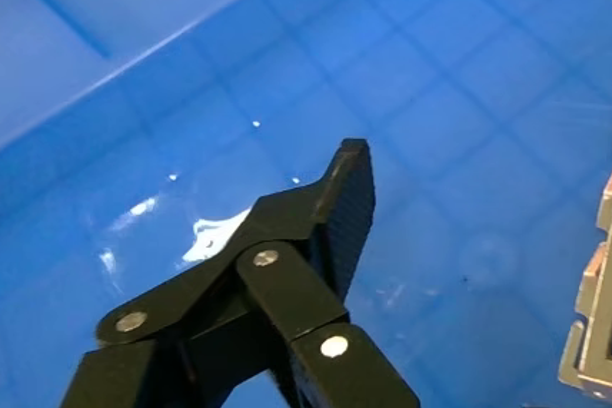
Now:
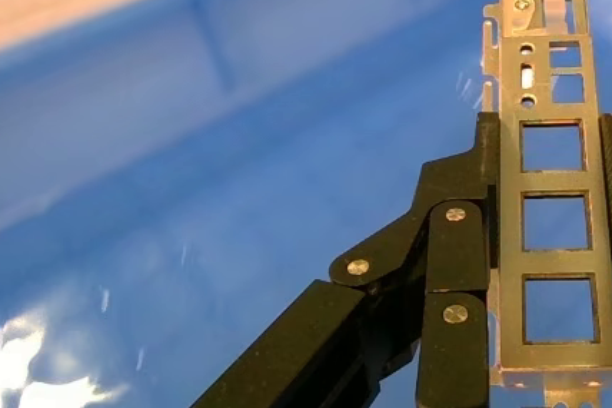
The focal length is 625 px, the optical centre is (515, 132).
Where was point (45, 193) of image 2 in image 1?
[185, 30]
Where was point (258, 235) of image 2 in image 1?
[408, 61]
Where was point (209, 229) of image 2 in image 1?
[355, 58]
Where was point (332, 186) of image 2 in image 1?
[489, 2]
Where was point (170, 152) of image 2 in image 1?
out of view
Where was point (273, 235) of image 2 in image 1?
[426, 60]
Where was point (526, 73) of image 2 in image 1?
moved
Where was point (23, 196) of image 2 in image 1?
[164, 33]
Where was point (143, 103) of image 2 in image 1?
out of view
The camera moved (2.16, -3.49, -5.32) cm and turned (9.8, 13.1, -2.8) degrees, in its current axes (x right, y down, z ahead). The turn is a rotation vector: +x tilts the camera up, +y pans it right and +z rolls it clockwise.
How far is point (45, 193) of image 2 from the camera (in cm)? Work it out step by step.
Match in image 1: (185, 30)
Lens distortion: too large to triangulate
Depth by eye ≈ 26.5 cm
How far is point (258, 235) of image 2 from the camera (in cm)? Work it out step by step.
Match in image 1: (408, 61)
Lens distortion: small
With the camera's turn undone = (408, 61) rotated by (-9.8, -13.1, 2.8) degrees = (254, 158)
Parallax in y = 158 - 235 = -77 px
Pixels from centre = 158 - 132 = 26 px
Depth = (focal length × move down - pixels from centre × move ahead) / parallax = (625 × (-3.49) - 26 × (-5.32)) / (-77) = (-2181.25 - (-138.32)) / (-77) = -2042.93 / (-77) = 26.5 cm
